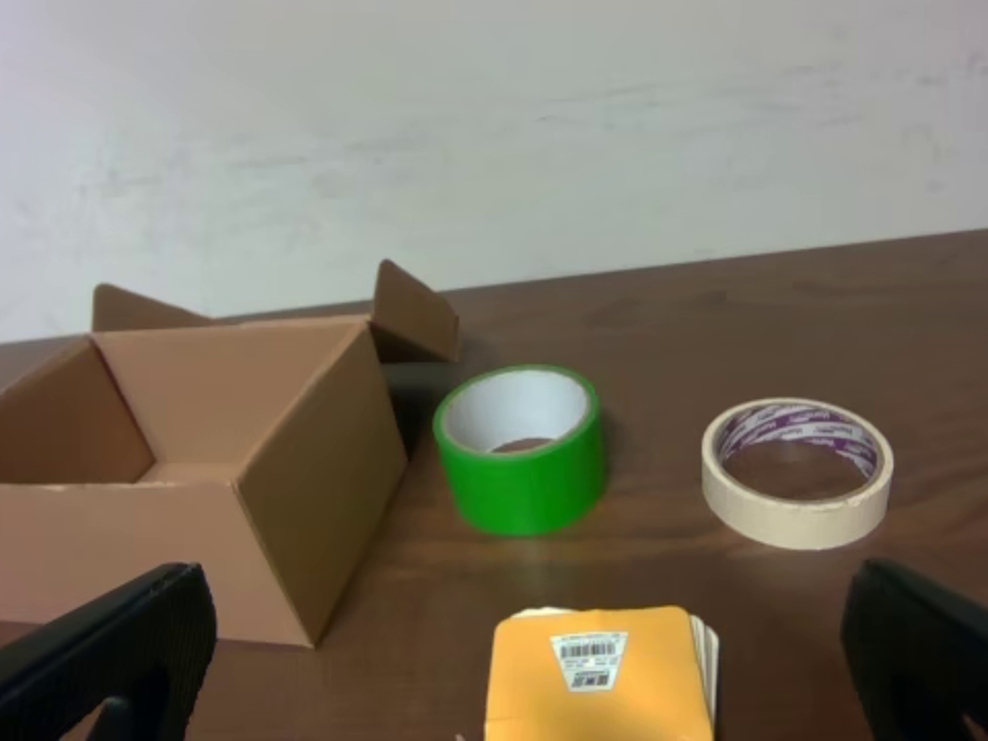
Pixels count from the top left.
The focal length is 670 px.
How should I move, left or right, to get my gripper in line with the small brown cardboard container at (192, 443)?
My answer: left.
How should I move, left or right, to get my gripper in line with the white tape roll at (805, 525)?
My answer: right.
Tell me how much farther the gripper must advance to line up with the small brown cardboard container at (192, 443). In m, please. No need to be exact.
Approx. 0.31 metres.
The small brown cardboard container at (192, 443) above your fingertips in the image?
Yes.
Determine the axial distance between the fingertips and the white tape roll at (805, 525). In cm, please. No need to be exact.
Around 17 centimetres to go.
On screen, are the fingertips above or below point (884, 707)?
The fingertips appear above point (884, 707) in the image.
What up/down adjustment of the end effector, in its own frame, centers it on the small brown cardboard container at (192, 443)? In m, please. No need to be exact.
You'd move 0.16 metres down.
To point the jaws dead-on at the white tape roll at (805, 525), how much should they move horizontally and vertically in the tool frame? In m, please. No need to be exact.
It's 0.13 metres right and 0.12 metres down.
